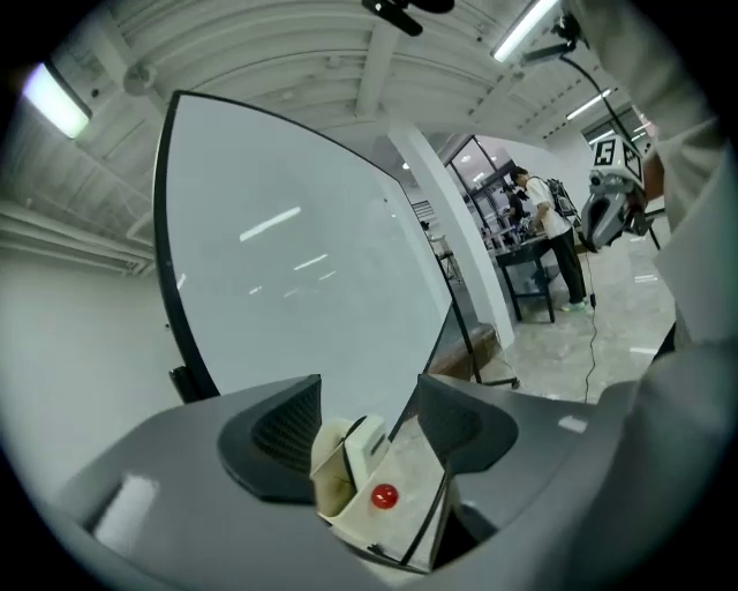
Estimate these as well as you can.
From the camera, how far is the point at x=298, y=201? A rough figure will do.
33cm
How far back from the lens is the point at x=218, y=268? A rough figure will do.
19cm
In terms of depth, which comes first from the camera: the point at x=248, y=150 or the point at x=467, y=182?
the point at x=248, y=150
